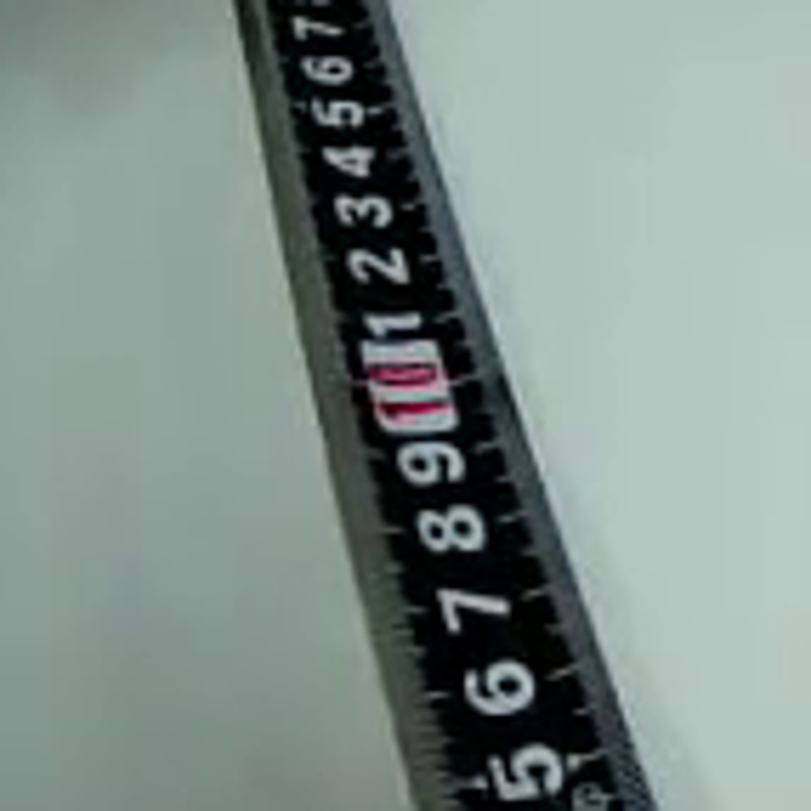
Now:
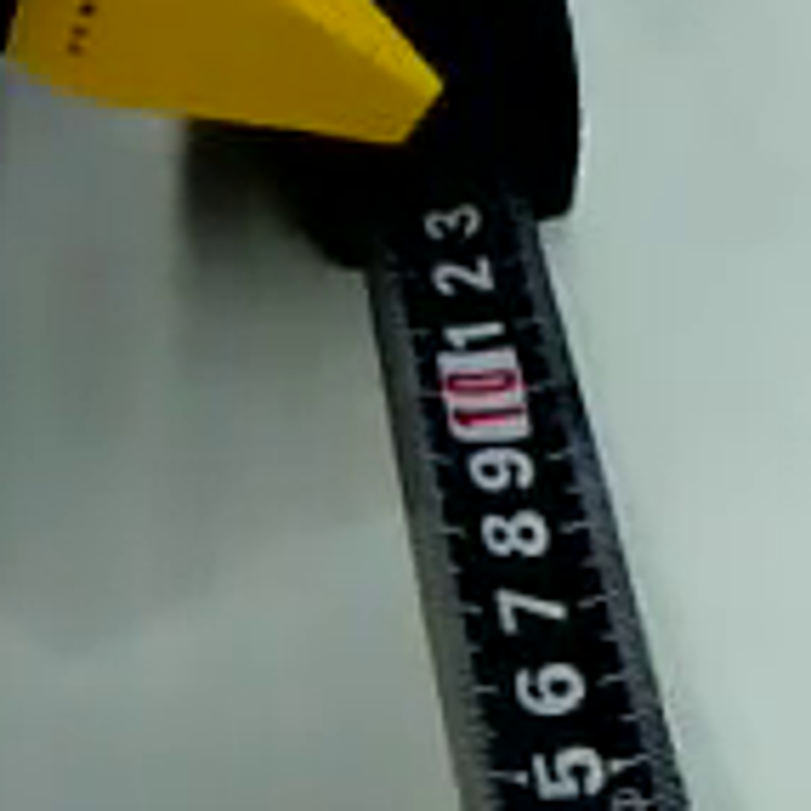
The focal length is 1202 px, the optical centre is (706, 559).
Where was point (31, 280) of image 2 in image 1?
out of view
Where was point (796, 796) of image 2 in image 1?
[519, 179]
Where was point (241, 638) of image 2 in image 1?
[99, 136]
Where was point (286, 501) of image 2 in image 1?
[142, 49]
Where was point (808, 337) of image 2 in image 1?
out of view
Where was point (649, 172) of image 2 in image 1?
out of view
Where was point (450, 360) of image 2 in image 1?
out of view
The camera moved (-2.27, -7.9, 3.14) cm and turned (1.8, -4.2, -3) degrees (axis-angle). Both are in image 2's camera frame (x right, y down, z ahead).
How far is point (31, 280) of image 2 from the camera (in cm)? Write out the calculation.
Match in image 1: out of view, so can't triangulate
Estimated depth ~ 17.1 cm
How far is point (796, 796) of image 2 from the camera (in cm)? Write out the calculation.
Match in image 1: (519, 179)
Lens distortion: too large to triangulate
Estimated depth ~ 13.9 cm
